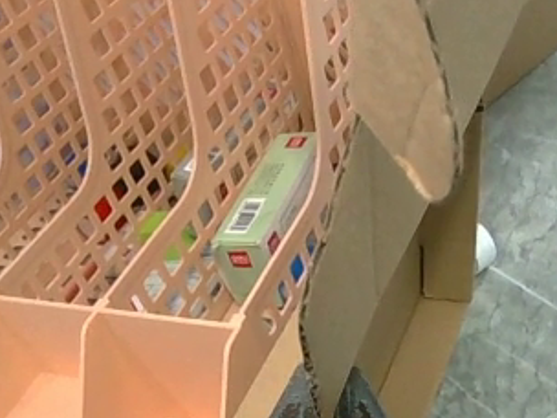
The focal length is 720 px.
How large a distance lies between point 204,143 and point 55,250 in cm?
11.0

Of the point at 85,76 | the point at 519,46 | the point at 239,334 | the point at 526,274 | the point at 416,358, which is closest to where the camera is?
the point at 239,334

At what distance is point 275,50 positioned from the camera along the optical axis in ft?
1.672

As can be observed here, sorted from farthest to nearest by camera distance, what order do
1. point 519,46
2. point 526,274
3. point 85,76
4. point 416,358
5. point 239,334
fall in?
point 519,46
point 85,76
point 526,274
point 416,358
point 239,334

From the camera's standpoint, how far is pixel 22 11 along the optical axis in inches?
20.72

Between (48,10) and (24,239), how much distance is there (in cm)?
16.3

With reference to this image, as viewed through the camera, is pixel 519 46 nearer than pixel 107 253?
No

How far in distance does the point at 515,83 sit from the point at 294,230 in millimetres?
314

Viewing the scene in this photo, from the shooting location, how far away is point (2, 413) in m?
0.404

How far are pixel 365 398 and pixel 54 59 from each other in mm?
481

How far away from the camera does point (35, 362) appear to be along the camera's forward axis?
1.380ft

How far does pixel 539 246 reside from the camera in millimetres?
430

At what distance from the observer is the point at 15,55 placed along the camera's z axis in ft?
1.713

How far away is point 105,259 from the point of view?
483mm

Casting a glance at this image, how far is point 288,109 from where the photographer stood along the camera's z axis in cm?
52.6

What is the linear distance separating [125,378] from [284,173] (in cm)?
16.4

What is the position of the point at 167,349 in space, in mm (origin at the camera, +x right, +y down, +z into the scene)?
(-54, 69, 354)

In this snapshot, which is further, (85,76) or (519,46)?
(519,46)

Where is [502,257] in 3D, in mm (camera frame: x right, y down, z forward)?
(138, 30, 432)

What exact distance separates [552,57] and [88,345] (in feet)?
1.497

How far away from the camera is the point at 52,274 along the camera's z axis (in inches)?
17.40

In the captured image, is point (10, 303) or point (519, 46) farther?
point (519, 46)

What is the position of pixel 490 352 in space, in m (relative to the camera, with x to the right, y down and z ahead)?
(0.115, 0.078, 0.375)
